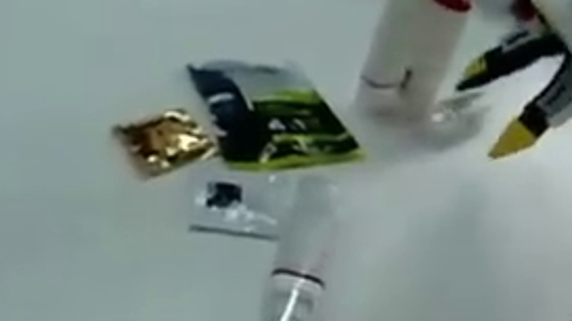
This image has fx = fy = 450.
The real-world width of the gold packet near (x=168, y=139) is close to 6 centimetres.
